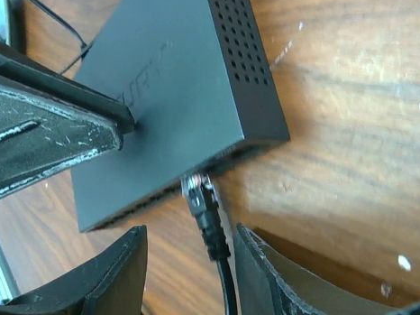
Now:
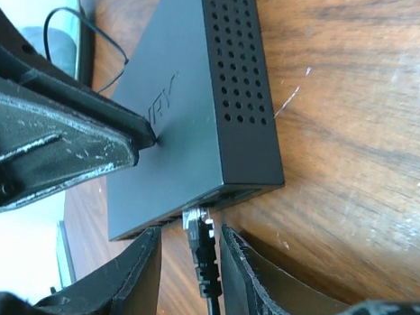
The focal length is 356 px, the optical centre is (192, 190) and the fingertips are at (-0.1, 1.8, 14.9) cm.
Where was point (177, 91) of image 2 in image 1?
[169, 60]
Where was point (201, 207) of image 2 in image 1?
[202, 172]
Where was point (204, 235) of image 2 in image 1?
[207, 199]
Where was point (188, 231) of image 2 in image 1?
[189, 198]
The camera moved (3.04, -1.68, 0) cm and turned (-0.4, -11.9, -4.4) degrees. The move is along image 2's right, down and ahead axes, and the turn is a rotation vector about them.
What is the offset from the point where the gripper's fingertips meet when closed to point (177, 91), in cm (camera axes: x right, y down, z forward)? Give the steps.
Same point in image 1: (169, 60)
Lens distortion: small
With the camera's turn undone = (169, 60) rotated by (0.4, 11.9, 4.4) degrees = (254, 57)
Disparity in x = 254 - 177 = 77 px
Pixels from centre = 254 - 192 = 62 px
Depth = (focal length * move right - pixels from centre * move ahead) / disparity = (356 * 3.04 - 62 * 0) / 77 = (1082.24 - 0) / 77 = 1082.24 / 77 = 14.1 cm
Right of the camera = (x - centre x) * depth / focal length = (177 - 192) * 14.1 / 356 = -0.6 cm
Down from the camera = (y - centre y) * depth / focal length = (91 - 190) * 14.1 / 356 = -3.9 cm
Offset = (right, down, depth) - fingertips = (-0.6, -3.9, 14.1) - (-0.1, 1.8, 14.9) = (-0.5, -5.7, -0.8) cm
Between the fingers? no
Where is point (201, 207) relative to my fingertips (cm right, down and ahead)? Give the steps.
Same point in image 1: (202, 172)
Lens distortion: small
With the camera's turn undone = (202, 172) rotated by (0.4, 11.9, 4.4) degrees = (279, 173)
Disparity in x = 279 - 201 = 78 px
Pixels from centre = 279 - 192 = 87 px
Depth = (focal length * move right - pixels from centre * move ahead) / disparity = (356 * 3.04 - 87 * 0) / 78 = (1082.24 - 0) / 78 = 1082.24 / 78 = 13.9 cm
Right of the camera = (x - centre x) * depth / focal length = (201 - 192) * 13.9 / 356 = 0.4 cm
Down from the camera = (y - centre y) * depth / focal length = (207 - 190) * 13.9 / 356 = 0.7 cm
Offset = (right, down, depth) - fingertips = (0.4, 0.7, 13.9) - (-0.1, 1.8, 14.9) = (0.5, -1.1, -1.0) cm
Between the fingers? maybe
